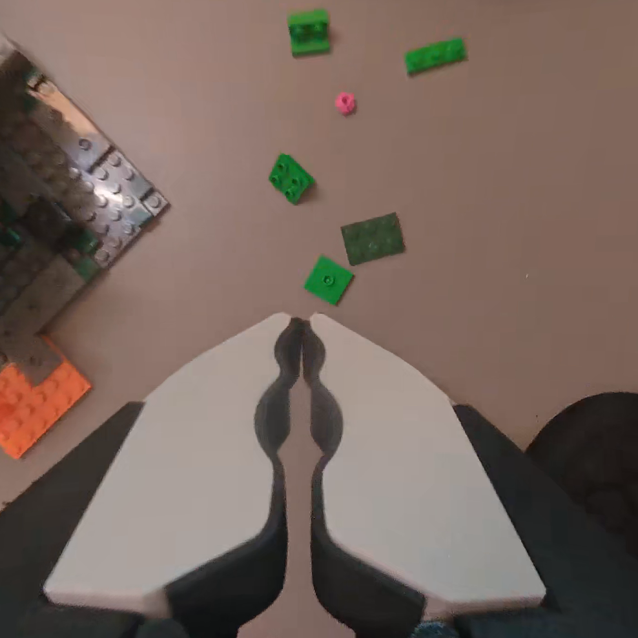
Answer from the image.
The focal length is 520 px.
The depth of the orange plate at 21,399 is 22.3 cm.
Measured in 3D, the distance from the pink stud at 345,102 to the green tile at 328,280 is 7.4 cm.
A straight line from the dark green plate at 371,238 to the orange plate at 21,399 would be 16.8 cm long.
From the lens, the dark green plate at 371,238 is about 22.3 cm away.
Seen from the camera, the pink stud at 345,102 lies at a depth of 22.6 cm.
